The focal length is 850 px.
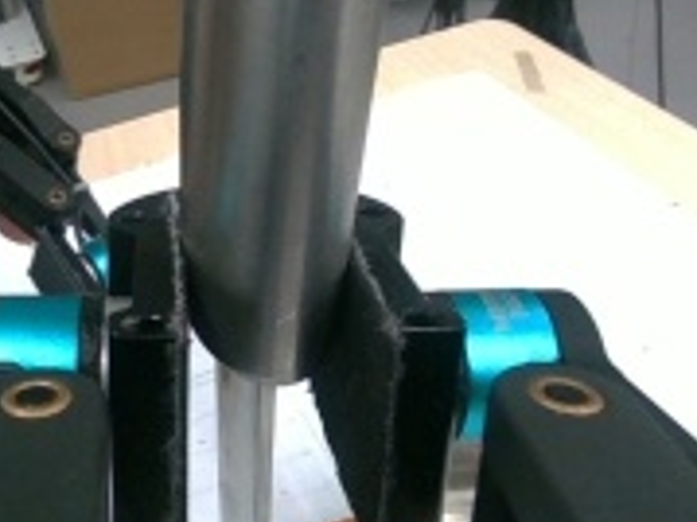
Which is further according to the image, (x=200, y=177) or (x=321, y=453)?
(x=321, y=453)

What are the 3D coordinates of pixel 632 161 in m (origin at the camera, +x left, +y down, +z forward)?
(-0.179, -0.066, 0.601)

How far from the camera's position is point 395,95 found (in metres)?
0.641

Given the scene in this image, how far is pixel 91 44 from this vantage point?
186.9 centimetres

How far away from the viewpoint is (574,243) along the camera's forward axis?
0.508 m

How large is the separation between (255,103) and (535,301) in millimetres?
34

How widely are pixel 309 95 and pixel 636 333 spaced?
0.406 meters

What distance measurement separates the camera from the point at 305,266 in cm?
8.6

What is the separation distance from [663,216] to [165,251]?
478mm

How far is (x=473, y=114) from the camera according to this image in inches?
24.35

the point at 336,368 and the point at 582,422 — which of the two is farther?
the point at 336,368

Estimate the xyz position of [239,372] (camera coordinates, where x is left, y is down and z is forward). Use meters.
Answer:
(0.012, 0.012, 0.094)

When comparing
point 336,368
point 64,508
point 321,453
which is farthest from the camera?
point 321,453

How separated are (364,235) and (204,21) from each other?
1.27 inches

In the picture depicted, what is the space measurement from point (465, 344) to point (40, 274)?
0.611 ft

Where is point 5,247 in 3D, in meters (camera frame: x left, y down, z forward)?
(0.218, -0.008, 0.510)

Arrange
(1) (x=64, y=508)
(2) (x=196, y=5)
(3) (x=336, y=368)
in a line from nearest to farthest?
(1) (x=64, y=508), (2) (x=196, y=5), (3) (x=336, y=368)

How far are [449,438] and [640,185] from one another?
0.497m

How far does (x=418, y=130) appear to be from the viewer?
603 mm

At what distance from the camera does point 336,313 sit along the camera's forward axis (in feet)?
0.306

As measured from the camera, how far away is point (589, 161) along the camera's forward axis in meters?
0.570

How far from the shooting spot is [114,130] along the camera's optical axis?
0.640m
